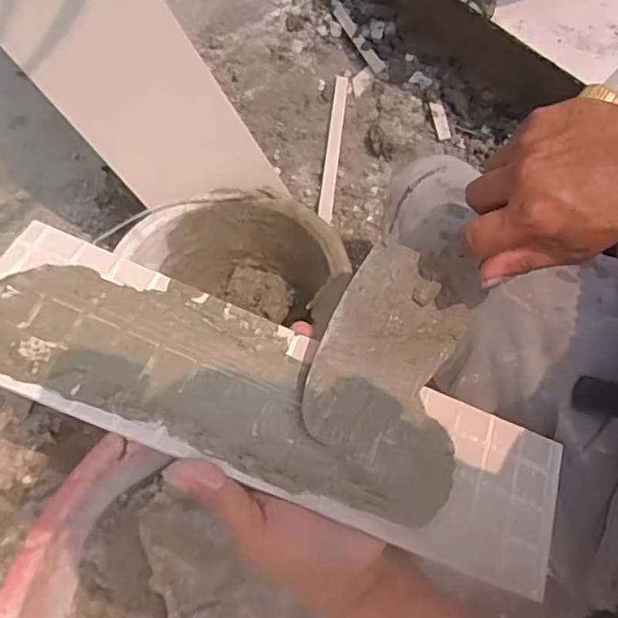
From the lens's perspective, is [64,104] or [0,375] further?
[64,104]

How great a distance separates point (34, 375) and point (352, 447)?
186 millimetres

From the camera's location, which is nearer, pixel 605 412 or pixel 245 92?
pixel 605 412

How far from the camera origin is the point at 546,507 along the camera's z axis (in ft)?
1.28

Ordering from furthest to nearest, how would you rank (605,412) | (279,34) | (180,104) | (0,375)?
(279,34) > (180,104) > (605,412) > (0,375)

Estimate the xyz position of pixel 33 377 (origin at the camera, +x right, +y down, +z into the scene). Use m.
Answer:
(-0.149, 0.035, 0.364)

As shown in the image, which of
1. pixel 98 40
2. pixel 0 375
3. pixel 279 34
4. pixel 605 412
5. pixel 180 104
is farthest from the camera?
pixel 279 34

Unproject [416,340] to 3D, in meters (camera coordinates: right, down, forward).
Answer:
(0.075, 0.020, 0.398)

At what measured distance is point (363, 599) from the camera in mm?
350

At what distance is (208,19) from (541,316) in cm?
63.7

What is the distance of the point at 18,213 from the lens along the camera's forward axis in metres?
0.84

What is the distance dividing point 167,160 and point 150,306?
334mm

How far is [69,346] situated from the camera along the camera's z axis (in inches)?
14.77

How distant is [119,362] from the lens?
377 millimetres

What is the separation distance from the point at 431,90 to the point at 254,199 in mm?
347

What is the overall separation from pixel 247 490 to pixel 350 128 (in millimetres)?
638

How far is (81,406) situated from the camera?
1.200 feet

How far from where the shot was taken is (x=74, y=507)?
2.034 ft

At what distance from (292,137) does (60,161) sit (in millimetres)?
310

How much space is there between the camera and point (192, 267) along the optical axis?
0.76 meters

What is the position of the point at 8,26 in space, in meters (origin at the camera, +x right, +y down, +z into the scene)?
(-0.261, -0.253, 0.544)

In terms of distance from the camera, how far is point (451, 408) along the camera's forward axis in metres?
0.40

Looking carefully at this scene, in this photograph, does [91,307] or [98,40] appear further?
[98,40]
